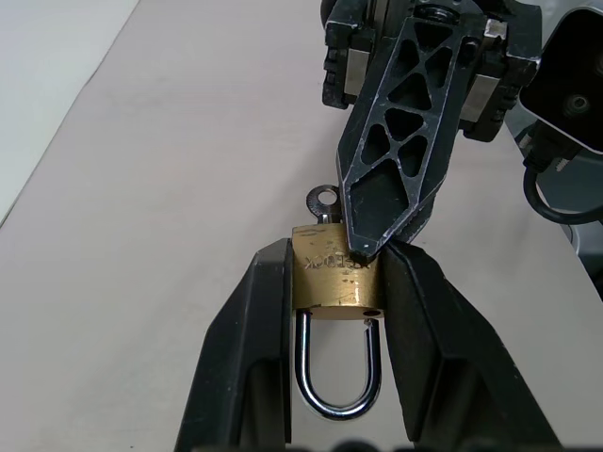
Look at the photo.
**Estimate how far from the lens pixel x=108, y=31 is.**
about 43.4cm

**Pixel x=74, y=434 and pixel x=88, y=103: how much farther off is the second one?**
about 17.0cm

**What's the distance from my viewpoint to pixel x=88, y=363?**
about 20.2cm

